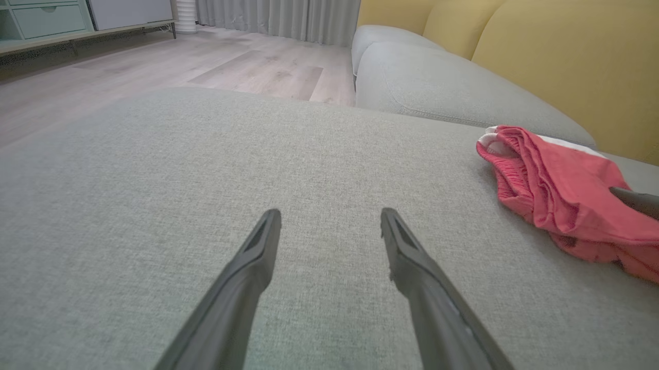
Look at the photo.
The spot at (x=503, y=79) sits 90.2cm from the camera.
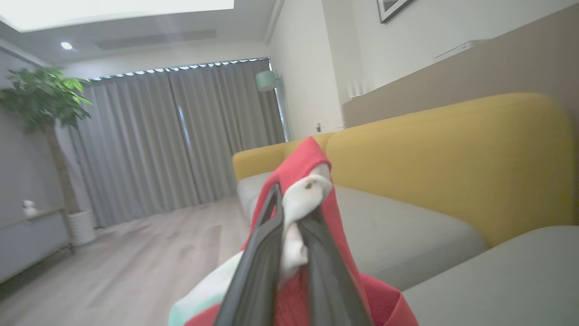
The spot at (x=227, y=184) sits 352.6cm from the camera.
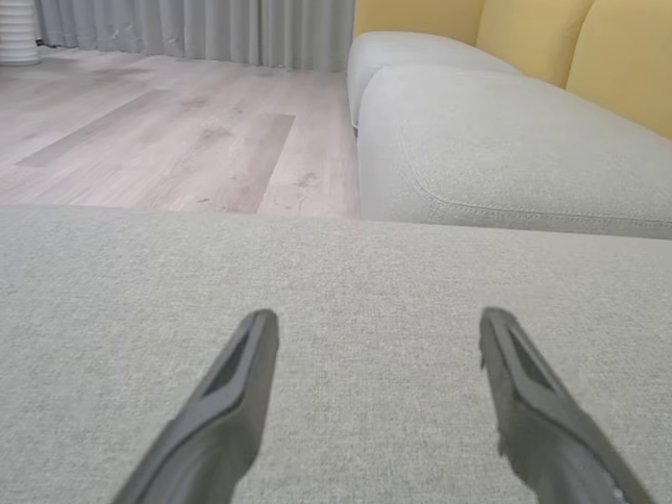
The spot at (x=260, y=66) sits 351.6cm from the camera.
